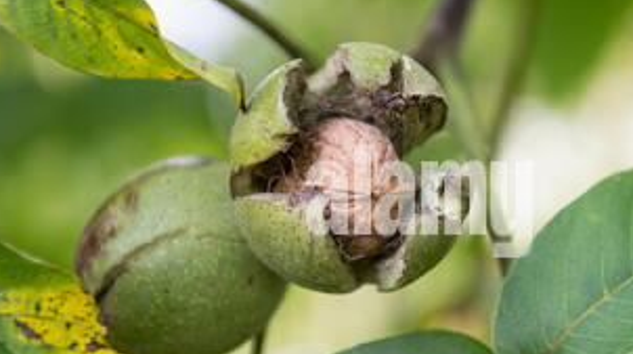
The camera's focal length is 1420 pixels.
What width must the gripper clear to close on the green walnut @ <342, 172>, in inches?
2.0 in
Give the depth of the green walnut @ <342, 172> relative to the camera. I need it in inches.
11.7 in
Camera-to-yellowing leaf @ <82, 9> range, in inches?
11.2 in
